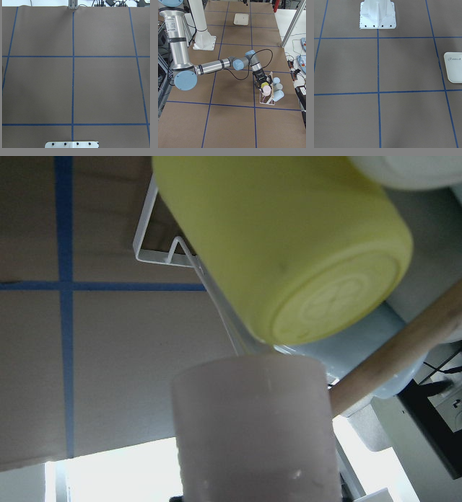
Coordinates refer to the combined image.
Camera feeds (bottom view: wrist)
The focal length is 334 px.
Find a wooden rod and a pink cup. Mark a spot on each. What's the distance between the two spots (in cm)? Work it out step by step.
Wooden rod: at (393, 366), depth ≈ 14.1 cm
Pink cup: at (253, 438), depth ≈ 10.5 cm
Offset in the image plane ≈ 6.5 cm
Depth offset = 14.1 - 10.5 = 3.6 cm
Total distance = sqrt(offset in the image plane^2 + depth offset^2) = sqrt(6.5^2 + 3.6^2) = 7.4 cm
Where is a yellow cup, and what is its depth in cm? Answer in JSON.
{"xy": [282, 250], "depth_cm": 8.8}
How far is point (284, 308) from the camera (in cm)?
9.7
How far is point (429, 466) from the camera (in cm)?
63.0
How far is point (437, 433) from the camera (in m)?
0.49
